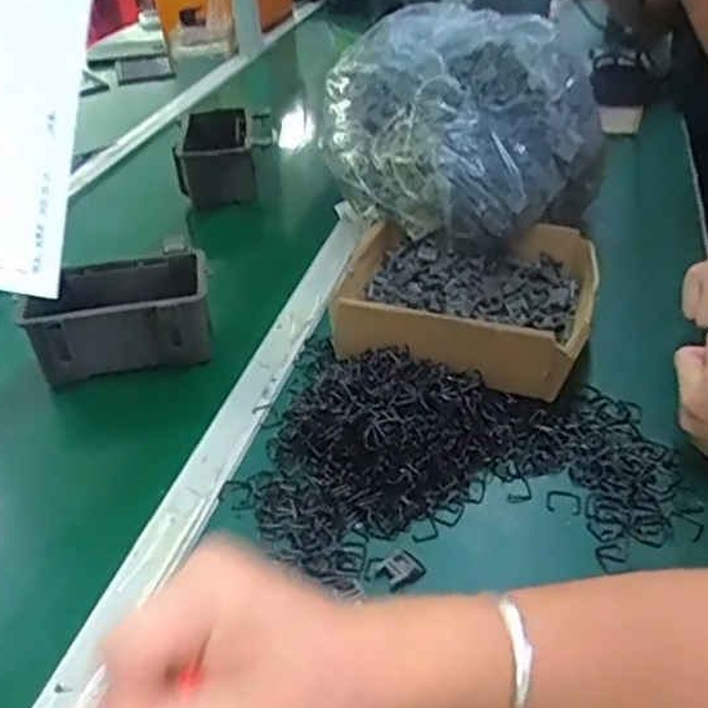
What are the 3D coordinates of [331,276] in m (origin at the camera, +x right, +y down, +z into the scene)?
(-0.024, -0.084, 0.806)

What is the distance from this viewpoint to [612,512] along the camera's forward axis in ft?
1.836

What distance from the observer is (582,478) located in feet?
1.937

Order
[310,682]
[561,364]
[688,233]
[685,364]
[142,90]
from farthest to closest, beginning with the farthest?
[142,90] → [688,233] → [561,364] → [685,364] → [310,682]

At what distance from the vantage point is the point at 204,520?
0.571 meters

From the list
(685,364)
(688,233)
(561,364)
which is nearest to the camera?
(685,364)

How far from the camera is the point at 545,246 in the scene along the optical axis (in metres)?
0.774

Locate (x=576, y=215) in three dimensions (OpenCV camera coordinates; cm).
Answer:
(25.6, -15.9, 86.2)

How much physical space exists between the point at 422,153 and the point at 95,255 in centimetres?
58.0

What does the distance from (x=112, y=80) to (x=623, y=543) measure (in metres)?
1.414

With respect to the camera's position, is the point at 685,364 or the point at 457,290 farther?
the point at 457,290

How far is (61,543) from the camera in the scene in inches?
31.79

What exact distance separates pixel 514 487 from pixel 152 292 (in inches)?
16.16

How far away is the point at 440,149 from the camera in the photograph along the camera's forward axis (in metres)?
0.741

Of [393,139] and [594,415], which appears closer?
[594,415]

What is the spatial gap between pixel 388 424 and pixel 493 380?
13.3 cm

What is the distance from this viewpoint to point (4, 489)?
797 millimetres

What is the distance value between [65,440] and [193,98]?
28.67 inches

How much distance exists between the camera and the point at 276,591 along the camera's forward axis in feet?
0.873

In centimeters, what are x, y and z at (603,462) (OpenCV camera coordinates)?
(20.0, 8.8, 60.1)

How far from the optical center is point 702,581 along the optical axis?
33.2cm

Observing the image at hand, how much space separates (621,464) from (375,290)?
0.292 meters
